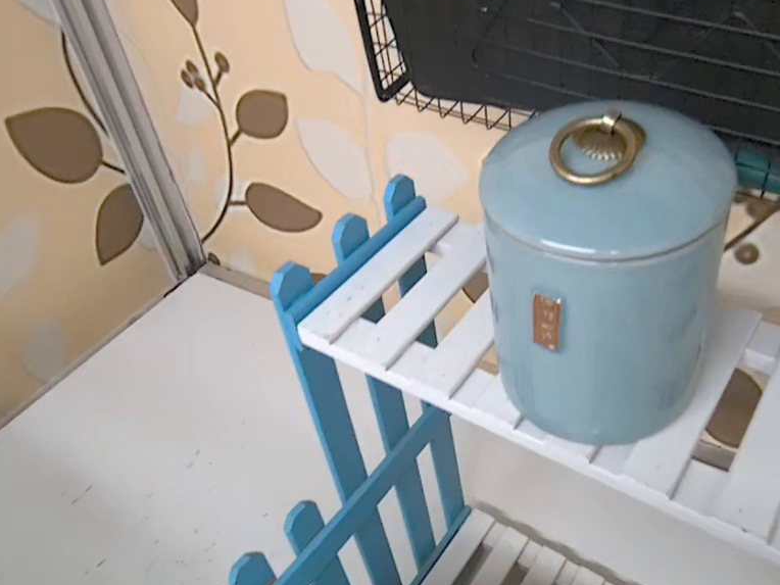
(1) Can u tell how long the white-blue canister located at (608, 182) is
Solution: 4.2 inches
